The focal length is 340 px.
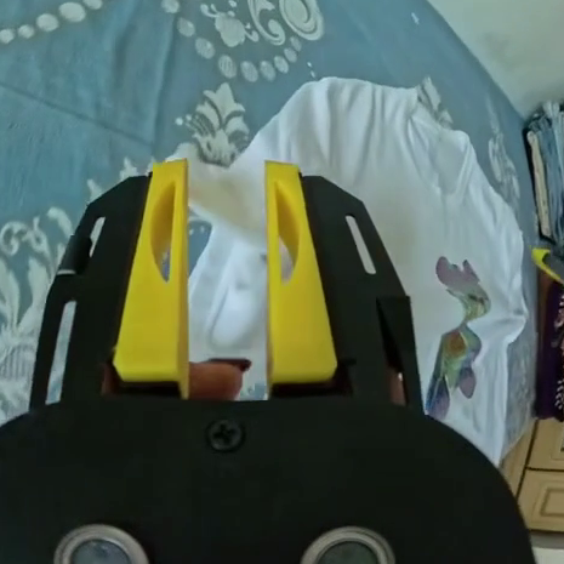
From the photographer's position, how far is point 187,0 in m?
0.201

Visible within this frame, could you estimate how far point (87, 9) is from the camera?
0.152 metres

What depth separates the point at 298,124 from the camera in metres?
0.265

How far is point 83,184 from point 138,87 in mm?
78

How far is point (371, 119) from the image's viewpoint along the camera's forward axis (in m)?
0.334

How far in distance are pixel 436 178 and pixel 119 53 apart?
1.333ft

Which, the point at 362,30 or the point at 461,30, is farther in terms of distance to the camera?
the point at 461,30

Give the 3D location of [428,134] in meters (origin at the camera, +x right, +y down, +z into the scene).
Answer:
(0.209, -0.188, 0.418)

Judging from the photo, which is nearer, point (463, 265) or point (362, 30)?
point (362, 30)

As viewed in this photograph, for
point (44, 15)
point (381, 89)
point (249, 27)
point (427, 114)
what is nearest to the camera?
point (44, 15)

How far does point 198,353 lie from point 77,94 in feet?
0.596

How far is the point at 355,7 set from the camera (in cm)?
34.7

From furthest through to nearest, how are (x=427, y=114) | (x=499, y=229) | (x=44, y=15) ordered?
1. (x=499, y=229)
2. (x=427, y=114)
3. (x=44, y=15)

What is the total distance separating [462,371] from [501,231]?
0.290 meters

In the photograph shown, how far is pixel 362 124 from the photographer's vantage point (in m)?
0.322

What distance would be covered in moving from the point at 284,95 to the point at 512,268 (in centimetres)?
60.0

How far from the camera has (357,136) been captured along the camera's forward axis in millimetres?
317

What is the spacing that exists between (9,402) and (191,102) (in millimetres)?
223

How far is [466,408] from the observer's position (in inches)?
18.32

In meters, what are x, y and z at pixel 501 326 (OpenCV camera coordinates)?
(0.397, 0.105, 0.568)

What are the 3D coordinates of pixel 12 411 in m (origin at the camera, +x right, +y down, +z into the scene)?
(-0.137, 0.082, 0.145)

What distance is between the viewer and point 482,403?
0.510 metres

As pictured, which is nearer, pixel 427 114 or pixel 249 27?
pixel 249 27
